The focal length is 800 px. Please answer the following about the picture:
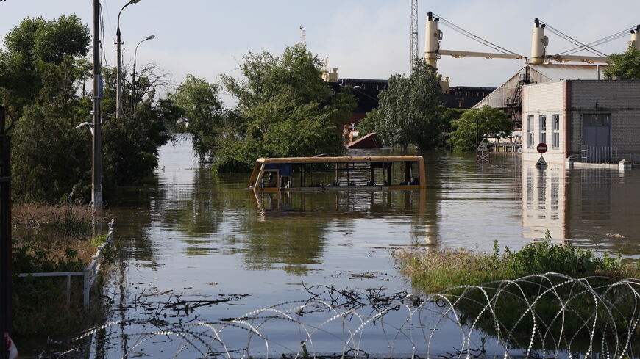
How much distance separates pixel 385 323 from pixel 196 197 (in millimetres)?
25971

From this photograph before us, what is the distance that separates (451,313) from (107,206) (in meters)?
21.3

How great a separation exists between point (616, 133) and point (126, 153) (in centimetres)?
3734

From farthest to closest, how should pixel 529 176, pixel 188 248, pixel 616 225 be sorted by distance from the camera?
pixel 529 176, pixel 616 225, pixel 188 248

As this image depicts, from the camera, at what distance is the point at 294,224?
24.8 metres

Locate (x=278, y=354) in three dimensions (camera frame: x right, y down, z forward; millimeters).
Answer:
(-523, 2202, 10016)

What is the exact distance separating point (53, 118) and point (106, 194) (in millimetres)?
3746

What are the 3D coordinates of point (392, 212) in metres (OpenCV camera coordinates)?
(2.60, 1.19, 28.53)

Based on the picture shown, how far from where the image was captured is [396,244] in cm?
1994

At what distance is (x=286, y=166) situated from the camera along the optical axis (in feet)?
128

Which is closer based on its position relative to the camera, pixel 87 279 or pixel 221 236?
pixel 87 279

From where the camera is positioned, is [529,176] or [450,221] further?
[529,176]

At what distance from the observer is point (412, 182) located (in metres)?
39.4

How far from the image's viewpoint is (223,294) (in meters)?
13.6

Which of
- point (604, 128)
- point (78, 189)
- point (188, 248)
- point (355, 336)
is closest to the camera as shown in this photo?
point (355, 336)

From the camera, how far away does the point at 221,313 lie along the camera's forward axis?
39.9 feet

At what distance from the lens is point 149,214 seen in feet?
93.9

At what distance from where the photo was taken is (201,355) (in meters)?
10.0

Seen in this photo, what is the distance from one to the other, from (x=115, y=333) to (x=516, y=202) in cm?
2334

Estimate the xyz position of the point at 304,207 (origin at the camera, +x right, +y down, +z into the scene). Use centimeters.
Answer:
(-61, 107, 3055)

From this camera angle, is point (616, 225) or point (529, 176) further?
point (529, 176)

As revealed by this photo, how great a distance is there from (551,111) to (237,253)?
48.9 m

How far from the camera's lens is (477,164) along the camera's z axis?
219 feet
